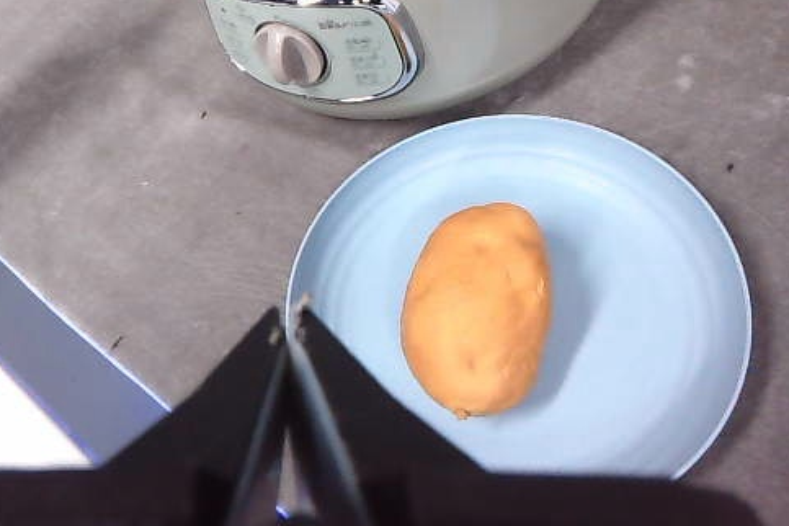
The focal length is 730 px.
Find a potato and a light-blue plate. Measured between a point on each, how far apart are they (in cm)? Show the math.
Potato: pixel (477, 304), depth ≈ 29.8 cm
Light-blue plate: pixel (644, 365), depth ≈ 31.9 cm
Difference in the image plane ≈ 8.2 cm
Depth difference = 31.9 − 29.8 = 2.1 cm
Distance = √(difference in the image plane² + depth difference²) = √(8.2² + 2.1²) = 8.5 cm
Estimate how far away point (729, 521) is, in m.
0.055
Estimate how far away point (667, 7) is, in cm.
41.9
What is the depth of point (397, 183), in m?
0.398
